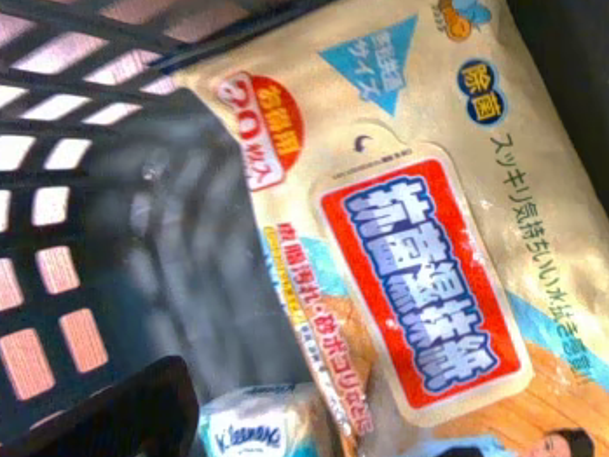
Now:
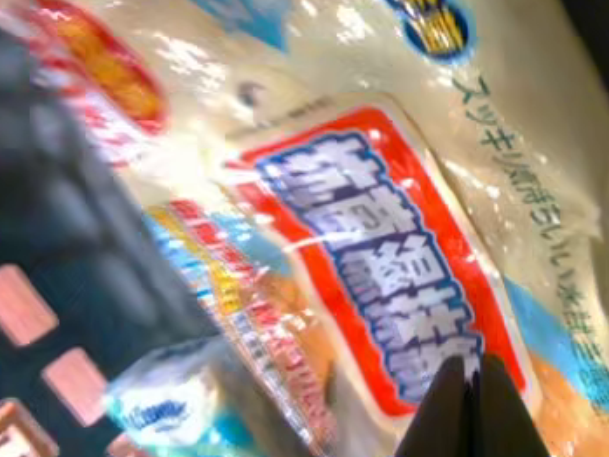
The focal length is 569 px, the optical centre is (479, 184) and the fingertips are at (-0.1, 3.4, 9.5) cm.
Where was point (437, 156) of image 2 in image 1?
[469, 197]
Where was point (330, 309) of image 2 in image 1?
[376, 319]
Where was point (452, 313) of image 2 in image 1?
[468, 318]
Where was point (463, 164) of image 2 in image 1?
[487, 200]
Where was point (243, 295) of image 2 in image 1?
[310, 310]
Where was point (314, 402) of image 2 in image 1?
[355, 399]
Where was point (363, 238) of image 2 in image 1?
[406, 265]
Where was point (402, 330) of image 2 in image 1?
[429, 332]
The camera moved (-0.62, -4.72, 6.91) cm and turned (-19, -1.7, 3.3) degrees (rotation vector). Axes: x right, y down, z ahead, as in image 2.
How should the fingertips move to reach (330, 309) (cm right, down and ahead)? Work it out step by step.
In image 1: (376, 319)
Lens distortion: small
With the camera's turn undone = (376, 319) rotated by (19, 1.7, -3.3) degrees = (398, 133)
Parallax in y = 133 - 309 = -176 px
Pixels from centre = 133 - 184 = -51 px
Depth = (focal length * move down - pixels from centre * move ahead) / parallax = (569 * (-4.72) - (-51) * 6.91) / (-176) = (-2685.68 - (-352.41)) / (-176) = -2333.27 / (-176) = 13.3 cm
Right of the camera = (x - centre x) * depth / focal length = (330 - 479) * 13.3 / 569 = -3.5 cm
Down from the camera = (y - centre y) * depth / focal length = (309 - 184) * 13.3 / 569 = 2.9 cm
From the fingertips = (right, down, depth) - fingertips = (-3.5, 2.9, 13.3) - (-0.1, 3.4, 9.5) = (-3.4, -0.5, 3.8) cm
Is that point where the fingertips would close? no
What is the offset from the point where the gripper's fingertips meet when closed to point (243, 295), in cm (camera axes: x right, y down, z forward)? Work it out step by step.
In image 1: (310, 310)
Lens distortion: small
With the camera's turn undone = (310, 310) rotated by (19, 1.7, -3.3) degrees = (333, 128)
Parallax in y = 128 - 295 = -167 px
Pixels from centre = 128 - 184 = -56 px
Depth = (focal length * move down - pixels from centre * move ahead) / parallax = (569 * (-4.72) - (-56) * 6.91) / (-167) = (-2685.68 - (-386.96)) / (-167) = -2298.72 / (-167) = 13.8 cm
Right of the camera = (x - centre x) * depth / focal length = (243 - 479) * 13.8 / 569 = -5.7 cm
Down from the camera = (y - centre y) * depth / focal length = (295 - 184) * 13.8 / 569 = 2.7 cm
From the fingertips = (right, down, depth) - fingertips = (-5.7, 2.7, 13.8) - (-0.1, 3.4, 9.5) = (-5.6, -0.7, 4.3) cm
Is that point where the fingertips would close? no
